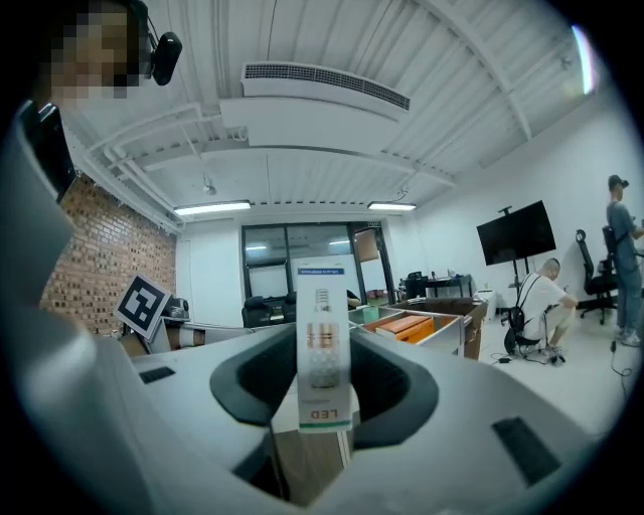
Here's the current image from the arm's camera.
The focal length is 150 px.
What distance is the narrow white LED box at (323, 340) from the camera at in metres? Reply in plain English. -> It's 0.09 m away.
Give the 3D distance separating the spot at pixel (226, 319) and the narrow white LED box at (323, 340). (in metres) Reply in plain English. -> Looks like 3.02 m.
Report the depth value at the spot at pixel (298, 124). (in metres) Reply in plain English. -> It's 1.06 m away.
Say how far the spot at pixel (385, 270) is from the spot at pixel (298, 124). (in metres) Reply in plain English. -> About 3.48 m, straight-line.
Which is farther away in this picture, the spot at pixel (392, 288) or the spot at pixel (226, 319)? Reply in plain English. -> The spot at pixel (392, 288) sits farther back.
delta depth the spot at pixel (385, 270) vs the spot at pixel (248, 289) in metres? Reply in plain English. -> About 0.85 m further away.
